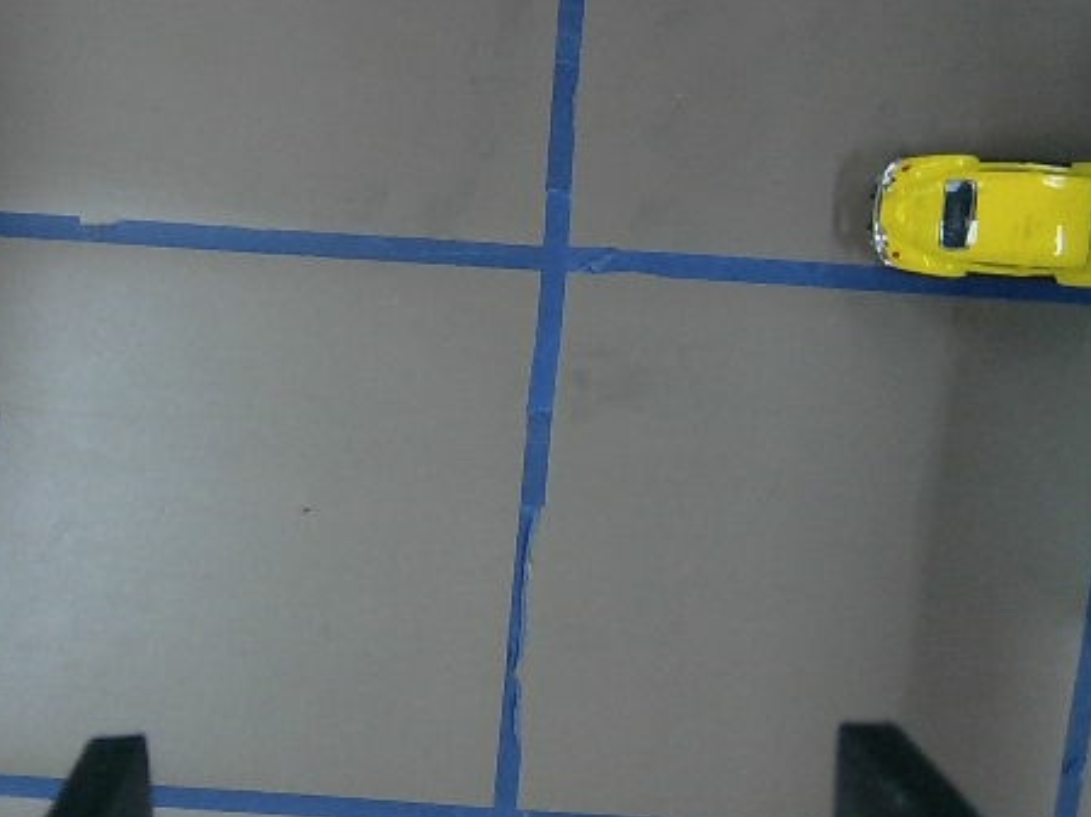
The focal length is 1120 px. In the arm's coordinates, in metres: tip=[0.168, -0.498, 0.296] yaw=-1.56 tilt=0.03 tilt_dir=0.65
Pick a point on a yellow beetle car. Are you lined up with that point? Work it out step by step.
Yellow beetle car: pixel (956, 214)
Where the gripper would land: (449, 438)
Gap right in the picture ≈ 0.190 m
Gap up in the picture ≈ 0.087 m
Picture right, in the arm's axes = (cos(yaw), sin(yaw)) = (cos(-1.56), sin(-1.56)) = (0.011, -1.000)
Picture up, in the arm's axes = (-sin(yaw), cos(yaw)) = (1.000, 0.011)
Move = gap right × picture right + gap up × picture up = 0.190 × (0.011, -1.000) + 0.087 × (1.000, 0.011) = (0.089, -0.189) m
New position = tip + move = (0.168, -0.498) + (0.089, -0.189) = (0.257, -0.687) m
Distance to move = √(0.089² + (-0.189)²) = 0.209 m
Lined up (within 0.02 m)? 0.209 ≥ 0.02, so no
